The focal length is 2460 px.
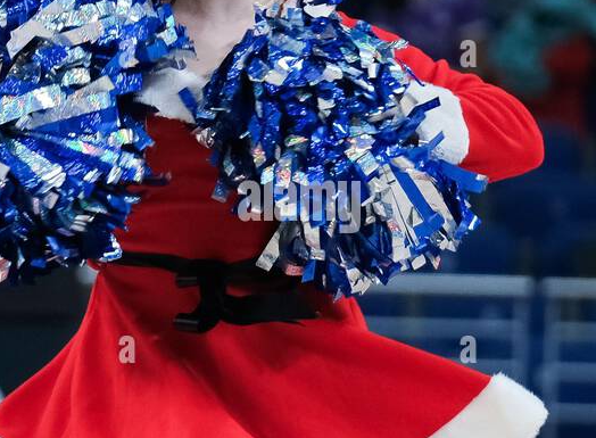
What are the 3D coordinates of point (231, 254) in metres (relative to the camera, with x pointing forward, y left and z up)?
(3.04, 0.08, -0.04)

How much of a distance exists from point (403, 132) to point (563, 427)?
4.01 m

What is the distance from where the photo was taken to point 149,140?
2947mm

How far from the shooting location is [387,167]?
2950mm

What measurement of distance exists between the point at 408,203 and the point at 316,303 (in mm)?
205

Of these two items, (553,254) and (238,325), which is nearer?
(238,325)

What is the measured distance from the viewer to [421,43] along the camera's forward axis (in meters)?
7.95

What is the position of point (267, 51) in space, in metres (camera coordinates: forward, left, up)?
(2.95, 0.04, 0.20)

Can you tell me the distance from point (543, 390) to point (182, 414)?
364 cm

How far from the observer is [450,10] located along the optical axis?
800cm

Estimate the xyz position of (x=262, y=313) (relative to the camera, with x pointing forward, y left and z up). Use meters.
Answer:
(3.04, 0.04, -0.12)

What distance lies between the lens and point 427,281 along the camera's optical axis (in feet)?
21.4

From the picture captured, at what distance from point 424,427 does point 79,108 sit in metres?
0.59

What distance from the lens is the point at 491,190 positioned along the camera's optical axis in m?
7.44

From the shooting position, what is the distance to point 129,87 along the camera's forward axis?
293 cm

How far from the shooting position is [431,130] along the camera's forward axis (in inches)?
118

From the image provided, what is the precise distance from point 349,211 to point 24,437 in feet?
1.74

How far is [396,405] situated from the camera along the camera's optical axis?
121 inches

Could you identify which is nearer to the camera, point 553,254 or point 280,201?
point 280,201

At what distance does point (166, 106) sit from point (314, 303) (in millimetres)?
320

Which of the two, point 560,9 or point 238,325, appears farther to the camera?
point 560,9
